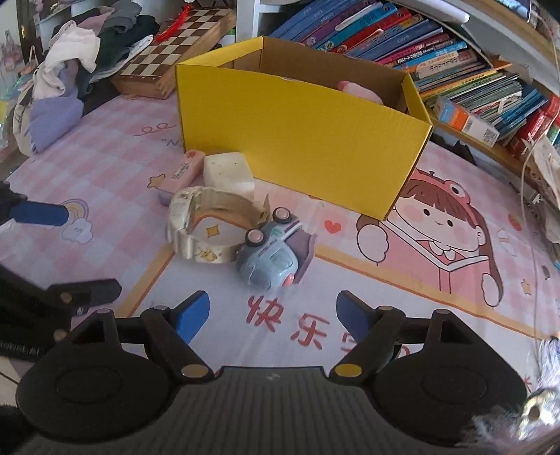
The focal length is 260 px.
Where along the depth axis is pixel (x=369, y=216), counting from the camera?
25.7 cm
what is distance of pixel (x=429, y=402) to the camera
4.0 cm
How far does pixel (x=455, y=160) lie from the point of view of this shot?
37.2 cm
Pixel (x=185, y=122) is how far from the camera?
25.0 cm
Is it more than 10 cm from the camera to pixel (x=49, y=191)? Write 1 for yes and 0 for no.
1
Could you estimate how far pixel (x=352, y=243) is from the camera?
23.4 cm
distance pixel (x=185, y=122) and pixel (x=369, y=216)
21.7 cm
